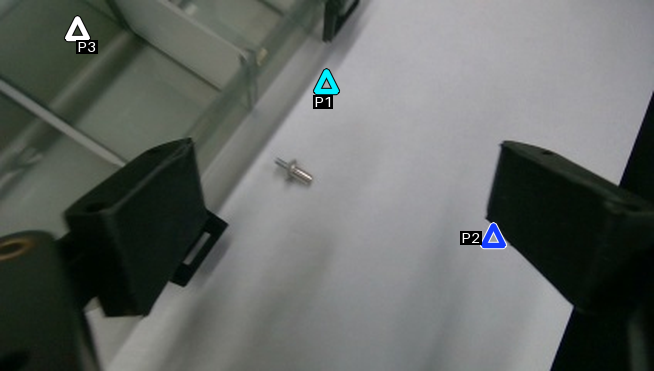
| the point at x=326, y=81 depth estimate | 6 in |
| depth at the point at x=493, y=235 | 6 in |
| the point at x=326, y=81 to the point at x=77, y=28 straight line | 4 in |
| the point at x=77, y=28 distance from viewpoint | 5 in |
